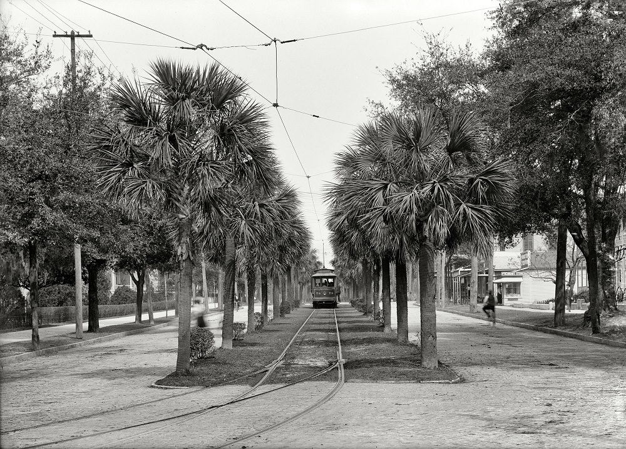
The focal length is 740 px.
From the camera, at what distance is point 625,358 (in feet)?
67.4

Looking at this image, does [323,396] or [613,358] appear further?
[613,358]

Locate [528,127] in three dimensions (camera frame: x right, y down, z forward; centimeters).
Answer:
(747, -337, 2573)

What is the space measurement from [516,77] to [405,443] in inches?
729

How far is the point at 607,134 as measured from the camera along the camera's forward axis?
2177 cm

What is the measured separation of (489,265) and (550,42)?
1114 inches

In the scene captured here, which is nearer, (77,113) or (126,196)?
(126,196)

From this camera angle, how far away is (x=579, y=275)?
7550 cm

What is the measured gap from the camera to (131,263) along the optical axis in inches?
1511

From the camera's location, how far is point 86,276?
43.2 metres

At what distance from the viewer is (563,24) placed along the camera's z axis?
24734mm

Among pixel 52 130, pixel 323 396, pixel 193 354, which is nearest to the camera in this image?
pixel 323 396

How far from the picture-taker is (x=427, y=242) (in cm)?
1798

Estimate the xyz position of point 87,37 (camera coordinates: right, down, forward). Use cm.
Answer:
(-945, -786, 3112)

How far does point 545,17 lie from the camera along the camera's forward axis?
25531 mm

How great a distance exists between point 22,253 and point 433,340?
26.2 metres

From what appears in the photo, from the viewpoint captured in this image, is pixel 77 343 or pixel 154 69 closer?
pixel 154 69

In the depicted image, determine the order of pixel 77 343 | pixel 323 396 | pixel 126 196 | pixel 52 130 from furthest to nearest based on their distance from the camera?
pixel 77 343, pixel 52 130, pixel 126 196, pixel 323 396

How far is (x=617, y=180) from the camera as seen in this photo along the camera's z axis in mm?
25281

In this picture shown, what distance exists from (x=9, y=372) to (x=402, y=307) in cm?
1220

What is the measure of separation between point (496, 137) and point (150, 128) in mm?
14600

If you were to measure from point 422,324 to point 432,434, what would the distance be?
8242 millimetres

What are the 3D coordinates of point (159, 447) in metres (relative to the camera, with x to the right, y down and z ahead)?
(-1.87, 2.72, 9.05)
